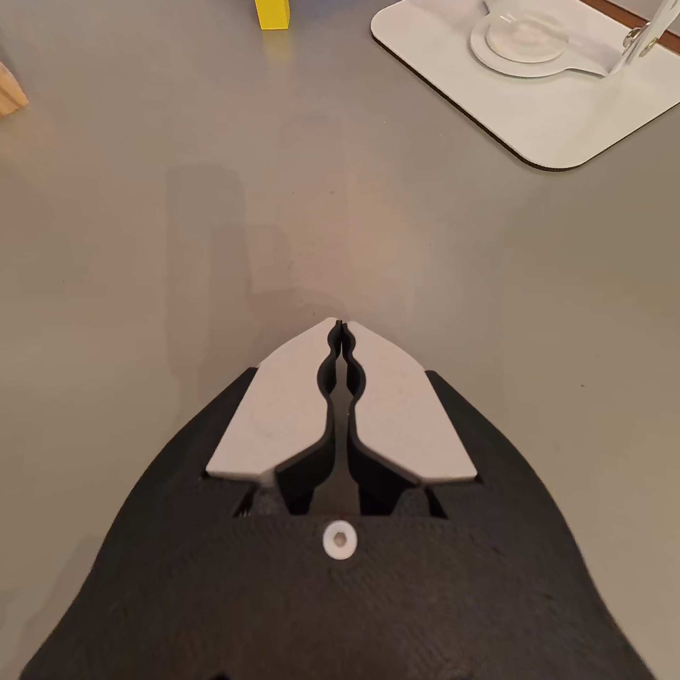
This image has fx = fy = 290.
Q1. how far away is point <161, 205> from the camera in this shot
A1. 19.9 cm.

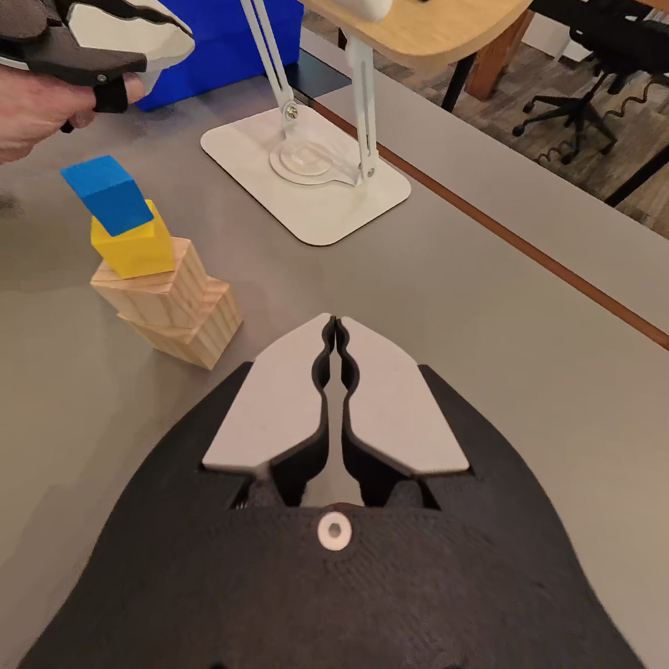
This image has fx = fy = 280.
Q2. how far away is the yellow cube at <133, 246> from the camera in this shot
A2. 13.0 cm.

